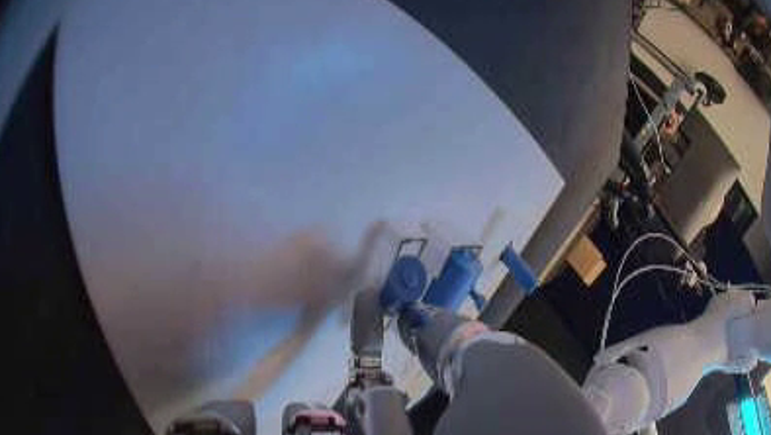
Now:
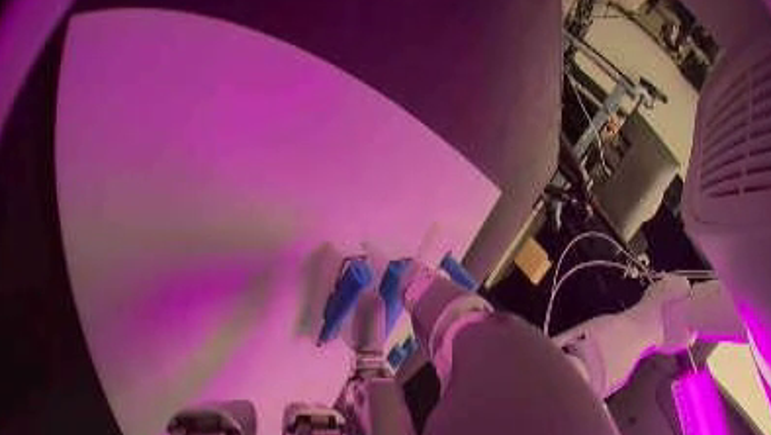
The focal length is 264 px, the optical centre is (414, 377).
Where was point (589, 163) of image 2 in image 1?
[649, 159]
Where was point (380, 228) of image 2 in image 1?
[441, 209]
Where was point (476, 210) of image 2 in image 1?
[539, 199]
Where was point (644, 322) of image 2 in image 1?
[708, 336]
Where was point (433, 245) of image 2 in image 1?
[497, 233]
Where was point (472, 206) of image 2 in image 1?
[537, 194]
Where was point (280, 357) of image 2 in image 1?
[325, 347]
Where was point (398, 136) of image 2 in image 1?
[464, 102]
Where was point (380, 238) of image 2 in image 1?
[440, 221]
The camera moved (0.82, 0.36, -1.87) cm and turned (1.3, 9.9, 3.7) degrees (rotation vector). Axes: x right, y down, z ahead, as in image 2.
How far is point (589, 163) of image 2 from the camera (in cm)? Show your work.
In image 1: (649, 159)
Lens distortion: too large to triangulate
Estimated depth: about 104.2 cm
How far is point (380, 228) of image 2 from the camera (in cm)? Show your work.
In image 1: (441, 209)
Lens distortion: too large to triangulate
Estimated depth: about 15.7 cm
